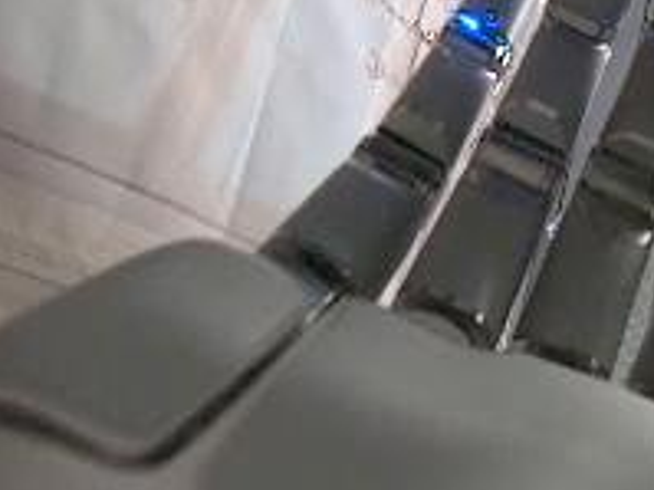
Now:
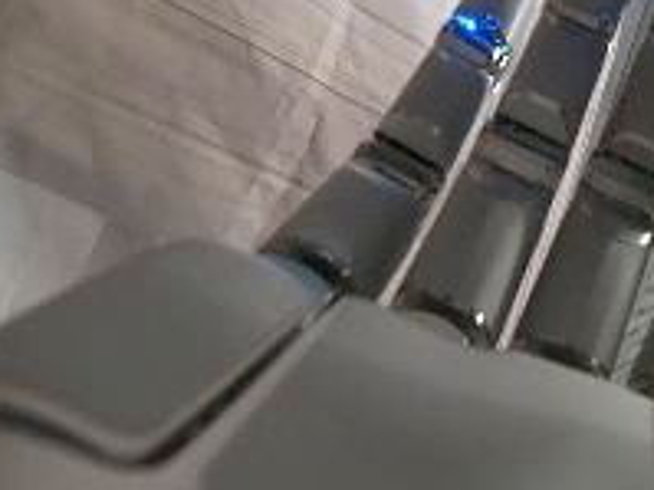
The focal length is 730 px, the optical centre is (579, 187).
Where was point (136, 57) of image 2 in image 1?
out of view
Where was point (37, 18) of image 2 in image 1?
out of view
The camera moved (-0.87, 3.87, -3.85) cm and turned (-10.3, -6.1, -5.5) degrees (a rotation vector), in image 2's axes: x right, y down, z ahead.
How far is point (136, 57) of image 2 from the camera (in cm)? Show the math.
Same point in image 1: out of view, so can't triangulate
Depth ≈ 40.8 cm
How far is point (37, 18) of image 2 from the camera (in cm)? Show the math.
Same point in image 1: out of view, so can't triangulate
Depth ≈ 39.1 cm
